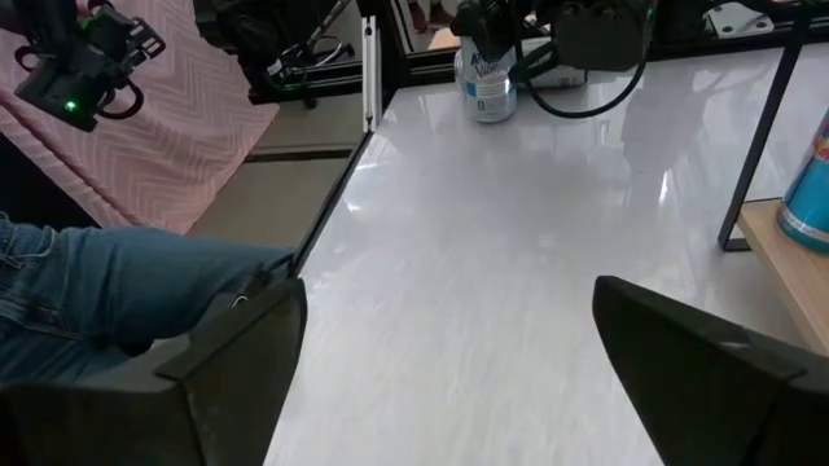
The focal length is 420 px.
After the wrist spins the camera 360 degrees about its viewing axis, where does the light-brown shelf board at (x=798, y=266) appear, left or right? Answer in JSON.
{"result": "right"}
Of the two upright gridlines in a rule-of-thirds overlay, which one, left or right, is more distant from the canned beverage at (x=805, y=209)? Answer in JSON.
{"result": "left"}
